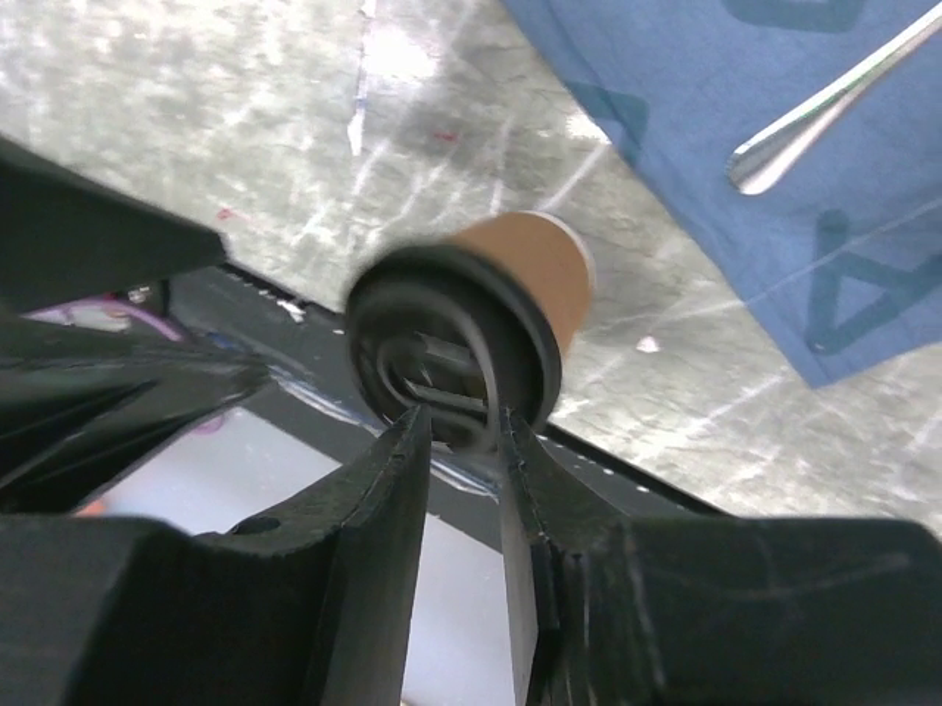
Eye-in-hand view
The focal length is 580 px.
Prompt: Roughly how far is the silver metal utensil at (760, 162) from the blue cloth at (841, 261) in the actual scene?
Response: ~4.9 cm.

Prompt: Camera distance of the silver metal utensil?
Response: ~21.4 cm.

